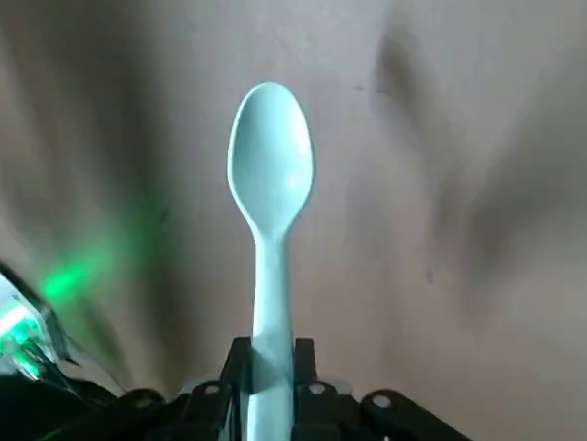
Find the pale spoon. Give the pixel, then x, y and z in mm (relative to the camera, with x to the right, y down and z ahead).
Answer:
[270, 171], at (-9, -19, 151)

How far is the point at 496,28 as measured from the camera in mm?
133

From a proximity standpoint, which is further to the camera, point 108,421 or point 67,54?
point 67,54

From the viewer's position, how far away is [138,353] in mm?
471

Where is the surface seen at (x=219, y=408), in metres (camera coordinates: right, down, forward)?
(-0.019, 0.049, 0.099)

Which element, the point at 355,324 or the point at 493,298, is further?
the point at 355,324

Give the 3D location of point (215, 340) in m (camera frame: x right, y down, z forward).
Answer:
(-0.073, 0.111, 0.356)

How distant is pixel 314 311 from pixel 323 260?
50 mm

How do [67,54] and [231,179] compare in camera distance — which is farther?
[67,54]

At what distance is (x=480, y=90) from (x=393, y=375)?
7.68 inches

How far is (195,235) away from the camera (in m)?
0.283

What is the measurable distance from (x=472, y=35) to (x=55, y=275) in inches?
19.57

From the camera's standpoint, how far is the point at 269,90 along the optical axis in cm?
15.0

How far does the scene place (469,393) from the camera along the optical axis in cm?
23.8

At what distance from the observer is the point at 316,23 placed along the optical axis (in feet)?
0.528

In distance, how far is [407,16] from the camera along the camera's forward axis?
0.473 feet

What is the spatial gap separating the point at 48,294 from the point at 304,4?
1.718ft

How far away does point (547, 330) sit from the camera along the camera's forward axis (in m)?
0.188
